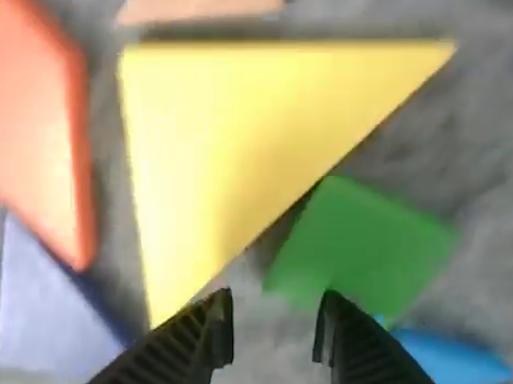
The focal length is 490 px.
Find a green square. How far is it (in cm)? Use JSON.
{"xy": [360, 243], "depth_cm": 11.1}
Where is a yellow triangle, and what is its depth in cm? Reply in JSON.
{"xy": [240, 147], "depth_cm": 10.3}
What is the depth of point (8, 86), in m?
0.102
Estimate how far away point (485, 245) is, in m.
0.120
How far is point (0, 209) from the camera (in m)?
0.122
